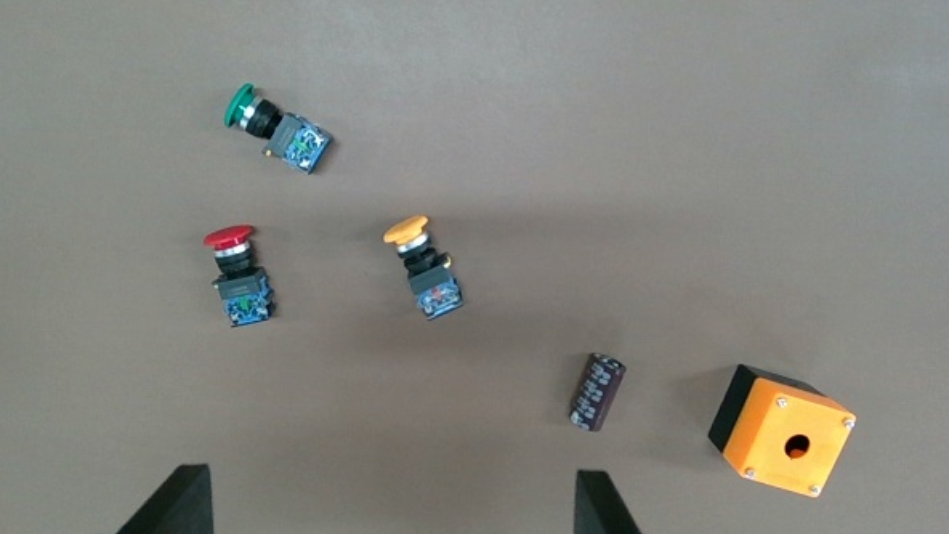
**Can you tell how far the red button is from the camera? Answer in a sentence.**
The distance between the lens and the red button is 49.1 cm.

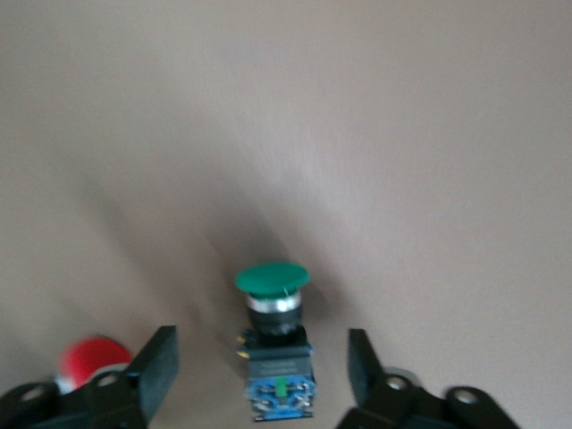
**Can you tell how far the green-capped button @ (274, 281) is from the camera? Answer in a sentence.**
The distance between the lens and the green-capped button @ (274, 281) is 18.5 cm.

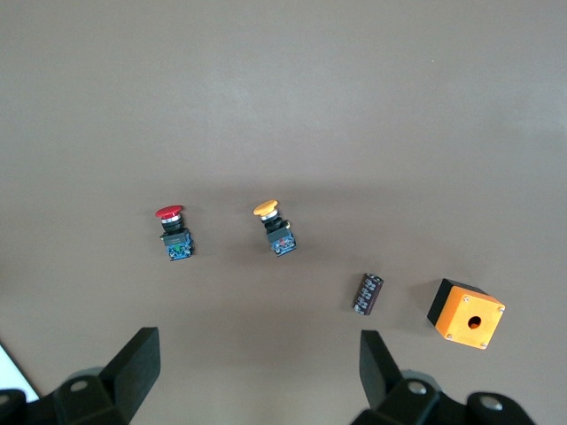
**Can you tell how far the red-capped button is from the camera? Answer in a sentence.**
The distance between the lens and the red-capped button is 49.8 cm.

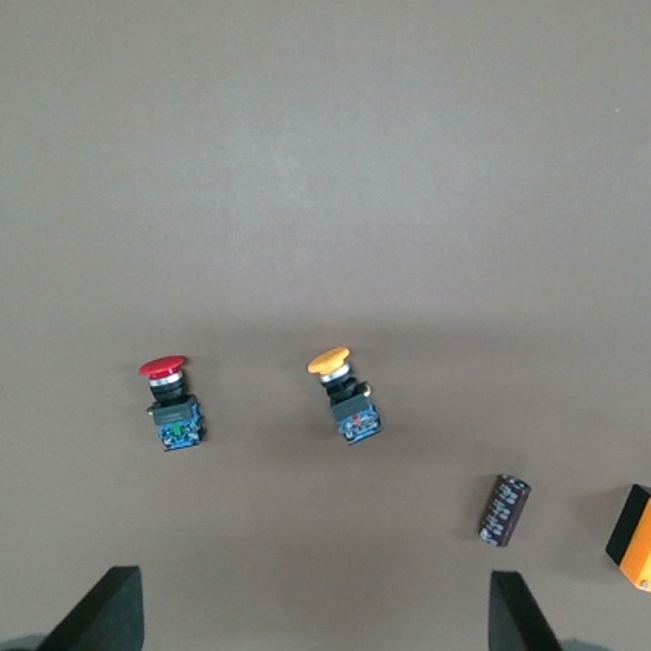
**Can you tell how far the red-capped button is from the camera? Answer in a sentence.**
The distance between the lens and the red-capped button is 50.1 cm.

